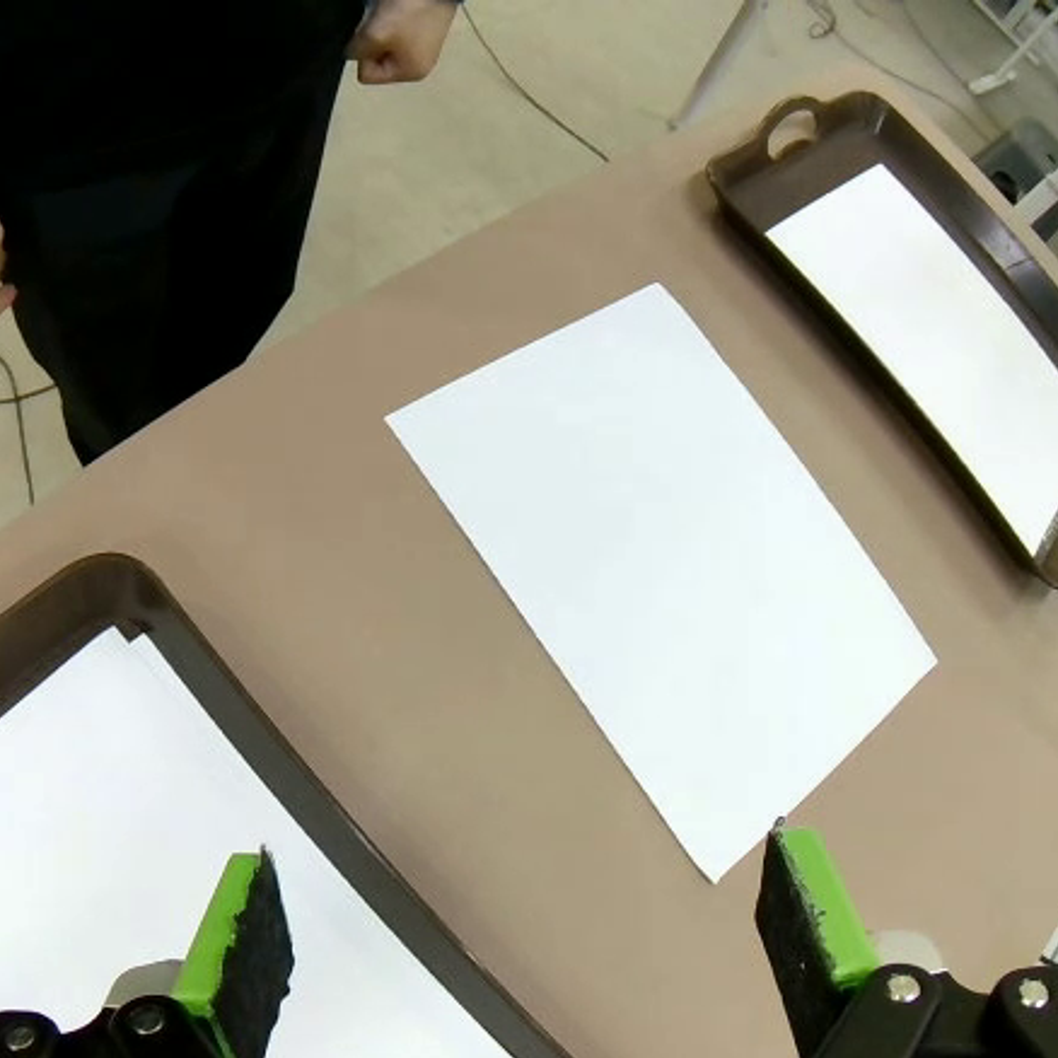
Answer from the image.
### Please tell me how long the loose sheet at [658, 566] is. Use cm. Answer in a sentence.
The estimate for the length of the loose sheet at [658, 566] is 29.5 cm.

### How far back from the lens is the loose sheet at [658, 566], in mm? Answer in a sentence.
The camera is separated from the loose sheet at [658, 566] by 464 mm.

